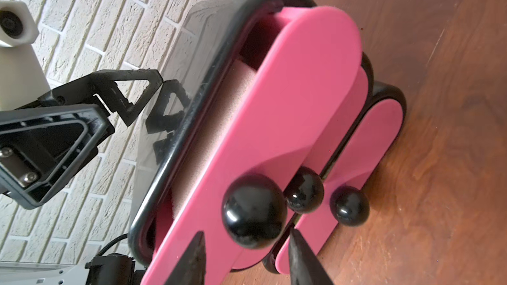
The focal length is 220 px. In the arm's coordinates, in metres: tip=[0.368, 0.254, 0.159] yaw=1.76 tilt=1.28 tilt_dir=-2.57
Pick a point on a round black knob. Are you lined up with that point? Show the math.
Round black knob: at (253, 205)
Going straight down, the gripper lands at: (256, 244)
Error right in the image ≈ 0.005 m
Error up in the image ≈ 0.013 m
Image right, in the arm's axes = (cos(yaw), sin(yaw)) = (cos(1.76), sin(1.76)) = (-0.188, 0.982)
Image up, in the arm's axes = (-sin(yaw), cos(yaw)) = (-0.982, -0.188)
Move = error right × image right + error up × image up = 0.005 × (-0.188, 0.982) + 0.013 × (-0.982, -0.188) = (-0.014, 0.002) m
Target = tip + move = (0.368, 0.254) + (-0.014, 0.002) = (0.354, 0.256) m
Distance to move = √((-0.014)² + 0.002²) = 0.014 m
Lined up (within 0.02 m)? 0.014 < 0.02, so yes
